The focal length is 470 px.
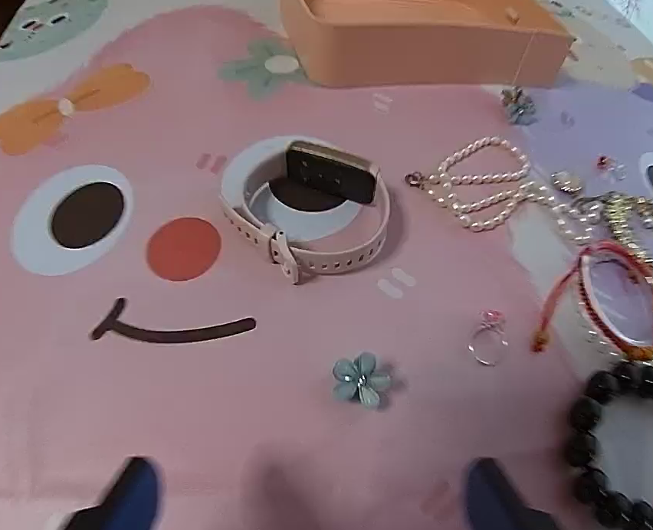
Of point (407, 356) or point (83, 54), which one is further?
point (83, 54)

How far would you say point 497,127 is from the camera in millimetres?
268

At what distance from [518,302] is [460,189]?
0.07 meters

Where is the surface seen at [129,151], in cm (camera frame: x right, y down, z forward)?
(-10.5, -6.5, 23.7)

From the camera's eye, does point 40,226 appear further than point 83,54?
No

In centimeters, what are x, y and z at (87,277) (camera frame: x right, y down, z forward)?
(-10.7, 0.3, 19.4)

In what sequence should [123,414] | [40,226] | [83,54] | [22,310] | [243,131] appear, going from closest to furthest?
1. [123,414]
2. [22,310]
3. [40,226]
4. [243,131]
5. [83,54]

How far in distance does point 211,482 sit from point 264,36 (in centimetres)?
28.4

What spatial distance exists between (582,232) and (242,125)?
19.3 centimetres

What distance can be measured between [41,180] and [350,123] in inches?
6.85

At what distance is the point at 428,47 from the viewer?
259mm

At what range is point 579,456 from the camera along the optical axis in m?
0.16

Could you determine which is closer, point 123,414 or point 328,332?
point 123,414

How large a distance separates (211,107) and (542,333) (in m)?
0.21

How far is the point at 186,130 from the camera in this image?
0.809 feet

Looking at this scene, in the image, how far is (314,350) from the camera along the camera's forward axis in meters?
0.18

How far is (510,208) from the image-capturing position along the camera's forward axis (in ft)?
0.75

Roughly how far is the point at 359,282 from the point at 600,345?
11.9 cm

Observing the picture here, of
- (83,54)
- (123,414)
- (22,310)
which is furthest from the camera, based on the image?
(83,54)

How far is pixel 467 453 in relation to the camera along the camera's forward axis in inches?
6.51

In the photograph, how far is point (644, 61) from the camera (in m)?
0.37

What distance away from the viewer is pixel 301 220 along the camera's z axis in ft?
0.71

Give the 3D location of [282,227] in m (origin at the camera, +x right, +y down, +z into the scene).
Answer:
(-0.020, -0.017, 0.214)
